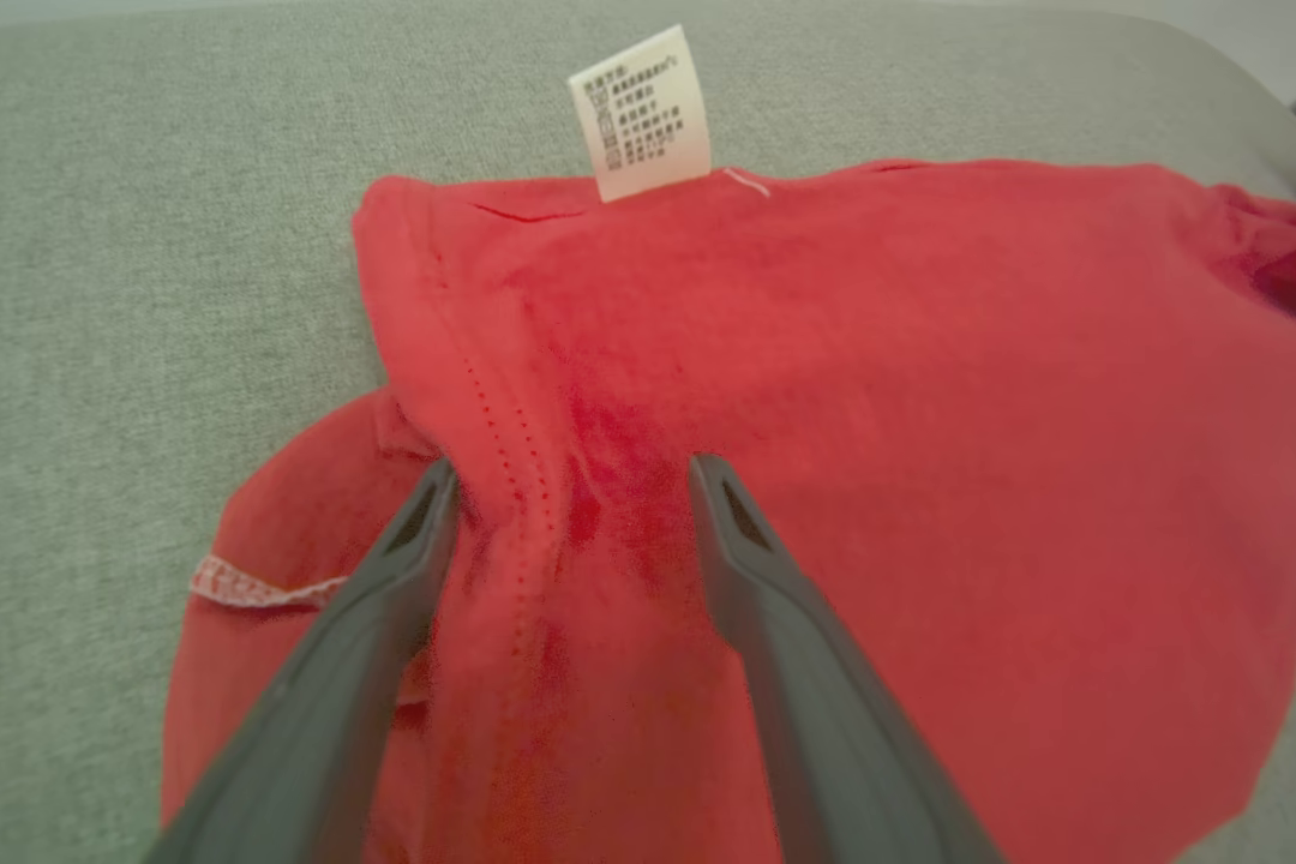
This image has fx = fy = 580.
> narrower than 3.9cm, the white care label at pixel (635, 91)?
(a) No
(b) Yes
b
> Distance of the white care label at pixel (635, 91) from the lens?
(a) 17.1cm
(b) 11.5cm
b
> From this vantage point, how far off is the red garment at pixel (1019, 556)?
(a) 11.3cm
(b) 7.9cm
a
